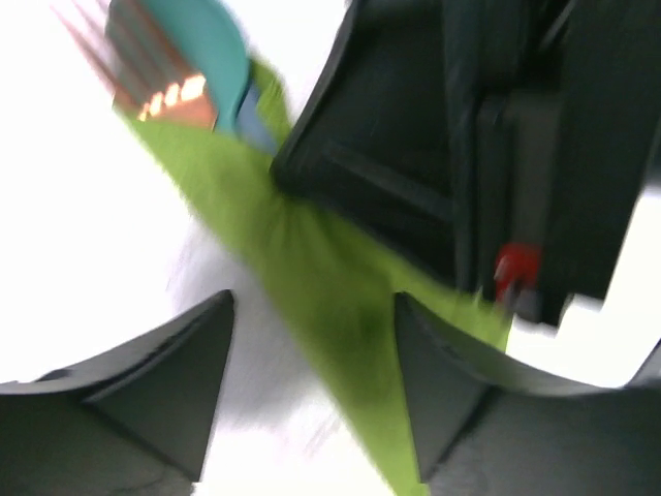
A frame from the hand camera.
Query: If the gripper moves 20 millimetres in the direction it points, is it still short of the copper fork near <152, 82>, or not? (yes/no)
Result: yes
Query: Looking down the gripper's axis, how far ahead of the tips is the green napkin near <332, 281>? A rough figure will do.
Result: Roughly 11 millimetres.
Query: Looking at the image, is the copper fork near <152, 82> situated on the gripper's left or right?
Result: Should be left.
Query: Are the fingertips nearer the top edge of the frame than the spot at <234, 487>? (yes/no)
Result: Yes.
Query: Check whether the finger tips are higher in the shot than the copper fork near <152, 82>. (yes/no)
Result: No.
